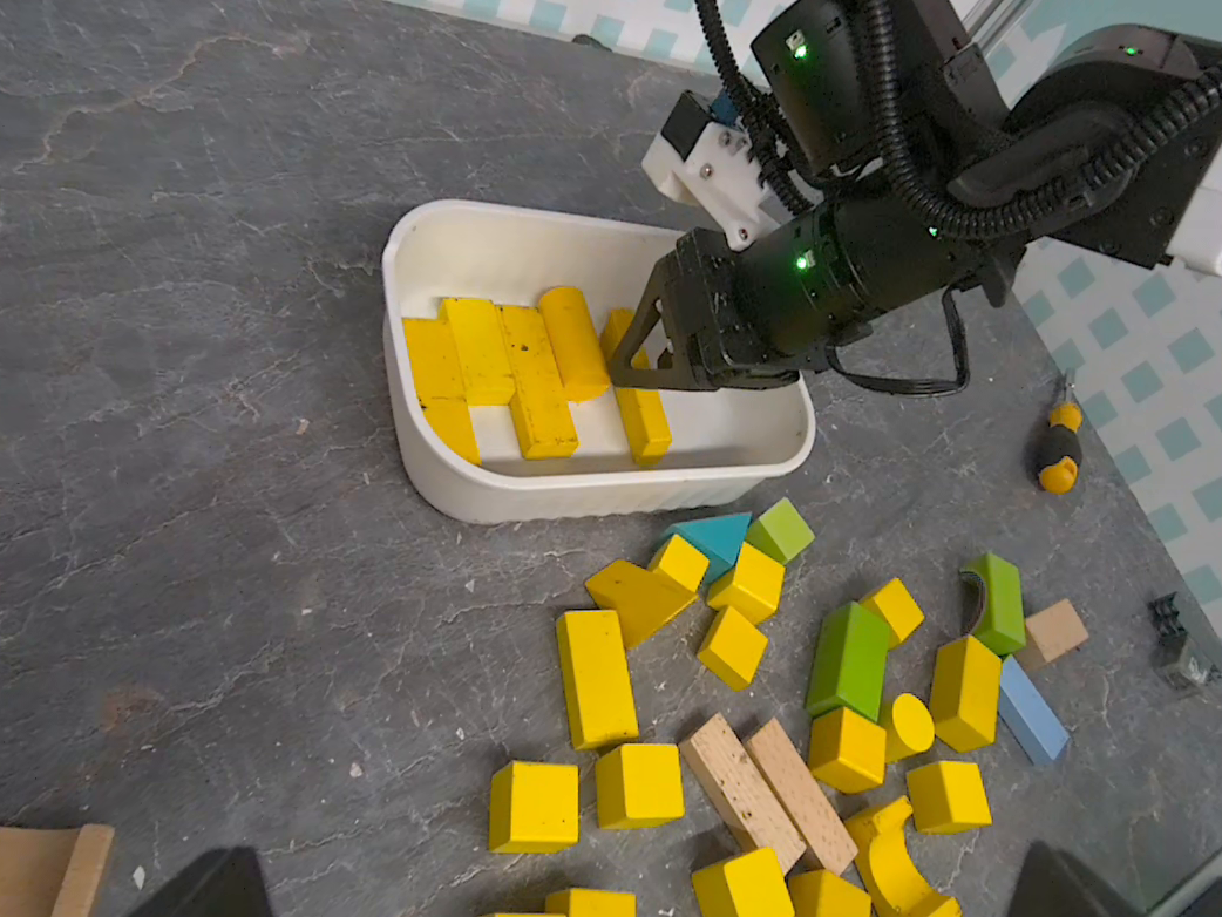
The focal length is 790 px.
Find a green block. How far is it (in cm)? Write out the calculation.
Position in the image: (850, 646)
Endpoints: (843, 706), (856, 603)
Size in pixels = √((856 - 843)² + (706 - 603)²) = 104 px
Actual size ≈ 5.8 cm
Distance from the camera = focal length · actual size / size in pixels = 790 · 5.8 / 104 = 44.1 cm
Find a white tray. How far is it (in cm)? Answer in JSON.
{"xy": [460, 251], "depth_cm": 42.5}
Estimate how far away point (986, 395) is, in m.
0.697
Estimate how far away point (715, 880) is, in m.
0.355
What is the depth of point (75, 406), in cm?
34.7
